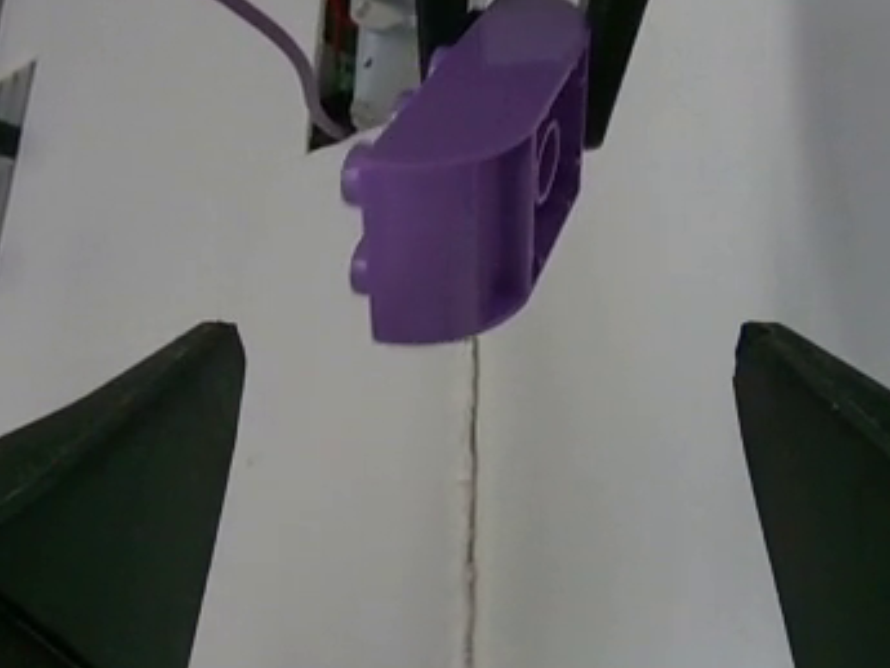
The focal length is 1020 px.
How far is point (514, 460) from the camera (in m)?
0.432
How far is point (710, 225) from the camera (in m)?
0.406
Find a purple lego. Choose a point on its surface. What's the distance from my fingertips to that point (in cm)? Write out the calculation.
Where the fingertips would meet: pixel (484, 351), depth: about 14.9 cm
Purple lego: pixel (465, 189), depth: about 13.2 cm
Forward = object depth - fingertip depth = 13.2 - 14.9 = -1.7 cm
Right of the fingertips: about -0.2 cm
Down from the fingertips: about -2.3 cm
Total distance = sqrt(forward^2 + right^2 + down^2) = sqrt((-1.7)^2 + (-0.2)^2 + (-2.3)^2) = 2.9 cm
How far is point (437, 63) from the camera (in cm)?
16.4
